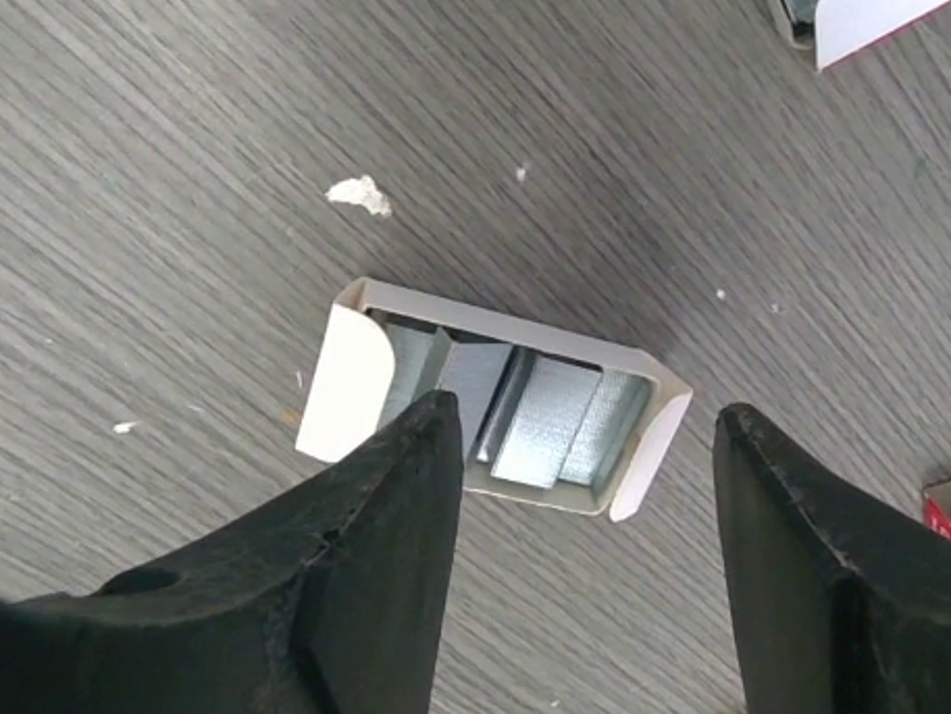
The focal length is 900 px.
**Is the gripper lined up with the open white cardboard tray at 336,384 to within 1.9 centimeters? (Y/N)**
N

